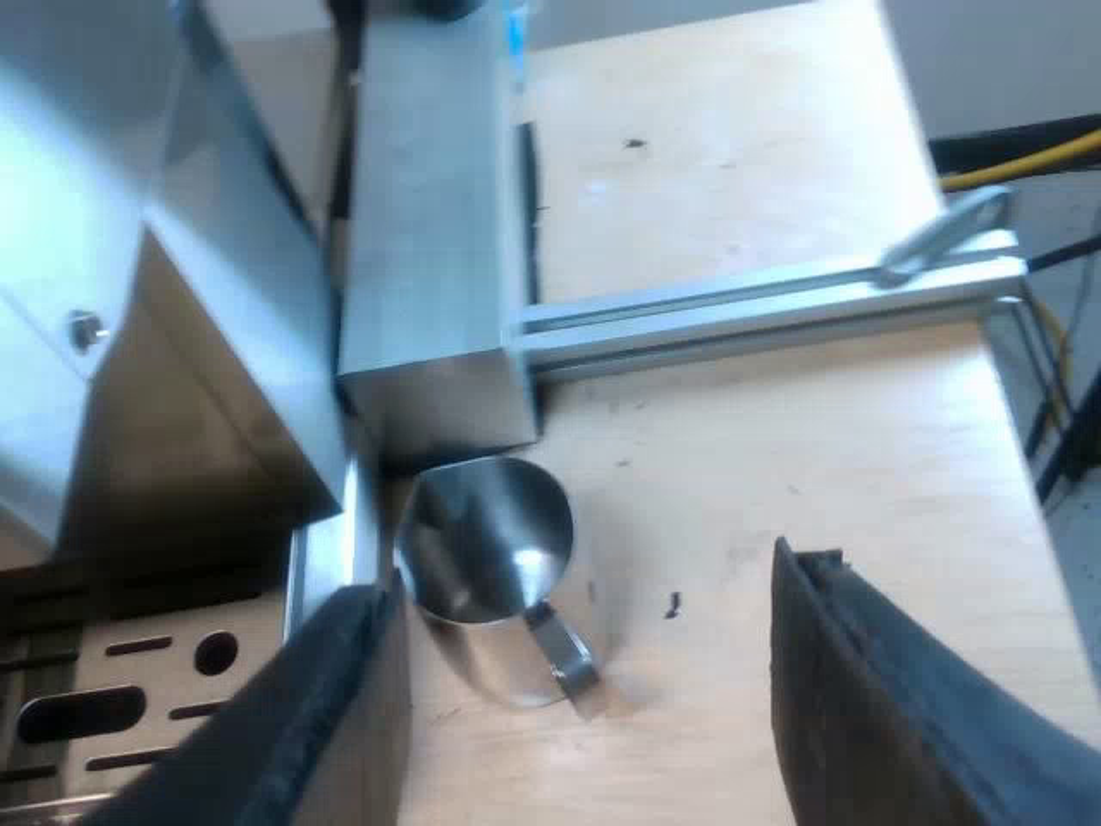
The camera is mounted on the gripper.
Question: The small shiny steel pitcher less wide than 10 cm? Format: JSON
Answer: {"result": true}

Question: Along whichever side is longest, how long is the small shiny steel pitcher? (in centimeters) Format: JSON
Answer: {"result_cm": 10.8}

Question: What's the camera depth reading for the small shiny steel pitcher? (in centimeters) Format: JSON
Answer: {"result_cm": 44.3}

